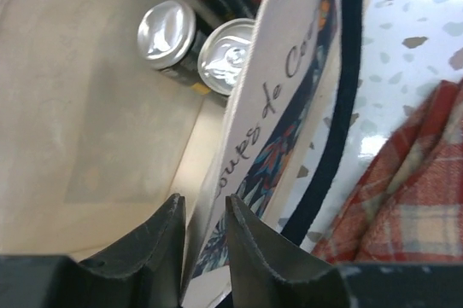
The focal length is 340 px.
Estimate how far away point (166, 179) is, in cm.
40.2
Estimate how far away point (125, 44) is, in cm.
29.4
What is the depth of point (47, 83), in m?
0.249
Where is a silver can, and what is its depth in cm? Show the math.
Location: (224, 52)
Opposite edges: (210, 87), (238, 19)
Span in the image = sqrt((238 - 210)^2 + (87 - 19)^2) = 74 px
True span ≈ 5.1 cm
Depth = focal length * true span / span in the image = 340 * 5.1 / 74 = 23.4 cm
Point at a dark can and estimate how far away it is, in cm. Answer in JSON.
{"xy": [172, 33], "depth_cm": 25.3}
